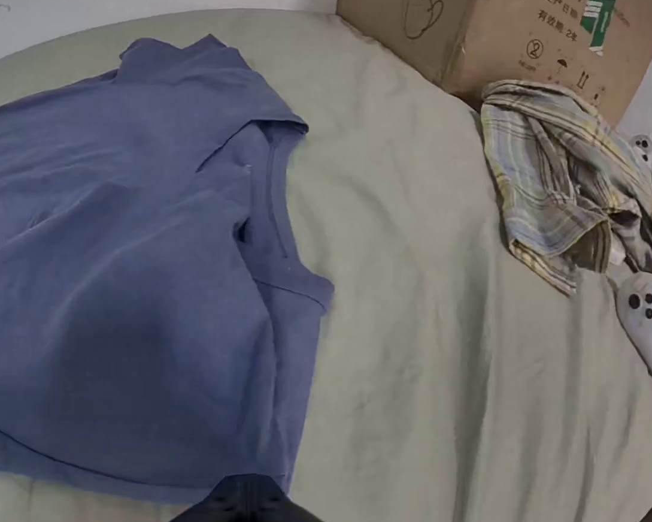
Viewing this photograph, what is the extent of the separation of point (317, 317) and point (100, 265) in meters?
0.130

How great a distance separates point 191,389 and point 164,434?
0.082ft

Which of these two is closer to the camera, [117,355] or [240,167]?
[117,355]

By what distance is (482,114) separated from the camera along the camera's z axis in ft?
1.441

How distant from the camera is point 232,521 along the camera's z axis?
2.55 inches

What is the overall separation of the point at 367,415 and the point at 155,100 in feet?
1.200

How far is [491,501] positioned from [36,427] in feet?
0.779

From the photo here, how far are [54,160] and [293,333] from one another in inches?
10.68

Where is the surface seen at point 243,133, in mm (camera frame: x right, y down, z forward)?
(-68, -117, 290)

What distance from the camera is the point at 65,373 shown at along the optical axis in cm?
12.8

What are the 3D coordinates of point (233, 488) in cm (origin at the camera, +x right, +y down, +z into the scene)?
(-2.5, 6.7, 8.2)

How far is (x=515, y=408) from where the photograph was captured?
0.175m

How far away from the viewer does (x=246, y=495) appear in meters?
0.078

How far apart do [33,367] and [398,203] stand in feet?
0.889

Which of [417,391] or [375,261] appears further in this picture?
[375,261]

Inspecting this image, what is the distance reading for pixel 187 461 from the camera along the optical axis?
4.72 inches

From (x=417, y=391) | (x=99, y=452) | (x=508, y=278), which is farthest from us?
(x=508, y=278)

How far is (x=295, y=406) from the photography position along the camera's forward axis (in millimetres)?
149

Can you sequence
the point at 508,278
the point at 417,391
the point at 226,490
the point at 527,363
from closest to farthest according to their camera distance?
the point at 226,490, the point at 417,391, the point at 527,363, the point at 508,278

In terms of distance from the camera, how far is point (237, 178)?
0.246 metres

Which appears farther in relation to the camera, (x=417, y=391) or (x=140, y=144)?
(x=140, y=144)

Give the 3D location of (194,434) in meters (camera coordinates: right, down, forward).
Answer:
(-0.057, 0.076, 0.128)

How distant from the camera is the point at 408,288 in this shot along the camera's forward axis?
213 millimetres
